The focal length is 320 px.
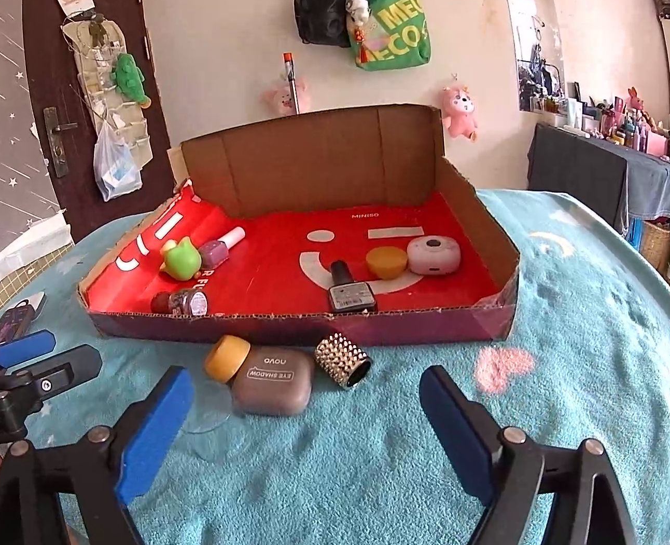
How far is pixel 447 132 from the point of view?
125.8cm

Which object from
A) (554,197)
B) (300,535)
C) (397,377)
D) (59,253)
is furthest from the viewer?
(59,253)

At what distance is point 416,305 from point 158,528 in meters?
0.237

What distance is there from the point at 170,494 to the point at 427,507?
138 mm

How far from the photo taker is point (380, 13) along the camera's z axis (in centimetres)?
90.4

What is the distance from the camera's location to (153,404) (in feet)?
0.247

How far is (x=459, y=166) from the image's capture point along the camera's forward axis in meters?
1.383

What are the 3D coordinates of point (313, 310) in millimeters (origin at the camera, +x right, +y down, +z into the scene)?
(-17, 31, 257)

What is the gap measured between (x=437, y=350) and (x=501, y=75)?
1505 millimetres

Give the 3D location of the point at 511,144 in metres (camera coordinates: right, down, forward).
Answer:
(0.871, -0.621, 1.292)

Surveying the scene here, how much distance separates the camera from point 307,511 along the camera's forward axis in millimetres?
125

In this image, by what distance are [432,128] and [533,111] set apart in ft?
4.399

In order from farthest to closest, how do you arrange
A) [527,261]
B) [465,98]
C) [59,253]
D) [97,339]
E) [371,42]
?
[465,98] → [371,42] → [59,253] → [527,261] → [97,339]

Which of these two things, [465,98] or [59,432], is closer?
[59,432]

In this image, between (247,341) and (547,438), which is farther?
(247,341)

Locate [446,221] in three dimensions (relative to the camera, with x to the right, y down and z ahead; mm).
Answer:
(125, -57, 337)

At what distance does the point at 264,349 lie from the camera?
0.204 meters

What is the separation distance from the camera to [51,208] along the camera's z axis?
2.152 feet

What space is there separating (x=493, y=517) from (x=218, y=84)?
1.613 meters

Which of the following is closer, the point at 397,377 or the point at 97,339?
the point at 397,377

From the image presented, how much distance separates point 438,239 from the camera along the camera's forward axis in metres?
0.285

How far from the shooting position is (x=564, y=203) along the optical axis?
0.409m

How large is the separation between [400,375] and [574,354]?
0.452 ft
